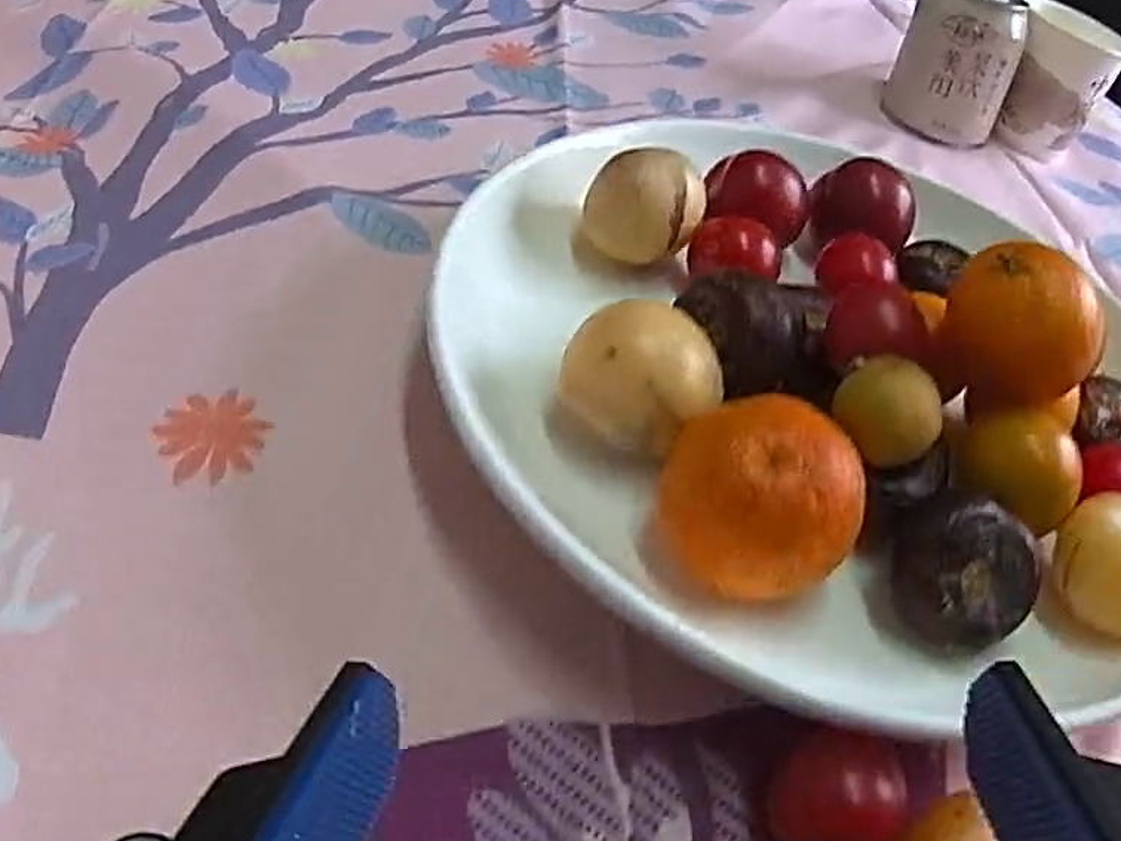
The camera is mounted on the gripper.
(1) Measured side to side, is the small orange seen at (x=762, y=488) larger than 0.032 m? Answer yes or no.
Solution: yes
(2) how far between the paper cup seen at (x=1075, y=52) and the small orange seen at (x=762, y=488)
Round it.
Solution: 0.39 m
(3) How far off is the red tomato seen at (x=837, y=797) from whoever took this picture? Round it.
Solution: 0.17 m
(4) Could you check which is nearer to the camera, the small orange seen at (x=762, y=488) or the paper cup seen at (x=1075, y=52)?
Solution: the small orange
